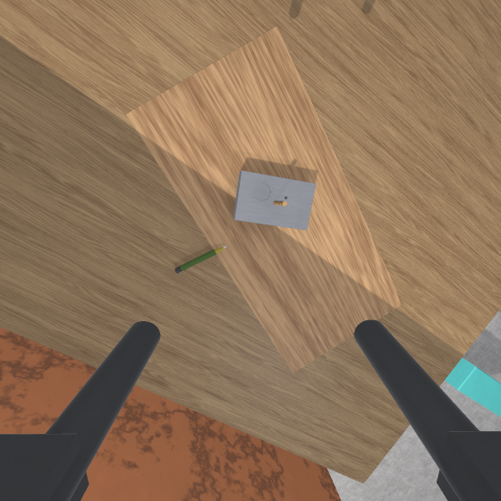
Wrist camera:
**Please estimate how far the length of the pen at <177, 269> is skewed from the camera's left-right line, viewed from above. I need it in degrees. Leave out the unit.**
25

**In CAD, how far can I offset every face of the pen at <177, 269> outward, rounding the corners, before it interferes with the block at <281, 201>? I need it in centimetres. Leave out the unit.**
4.9

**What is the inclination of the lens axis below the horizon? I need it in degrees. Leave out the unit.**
75

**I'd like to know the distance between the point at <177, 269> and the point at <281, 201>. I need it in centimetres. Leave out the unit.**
20.9

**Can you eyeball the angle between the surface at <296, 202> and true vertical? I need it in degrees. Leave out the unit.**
90

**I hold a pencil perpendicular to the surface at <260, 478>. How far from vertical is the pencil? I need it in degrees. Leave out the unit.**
90

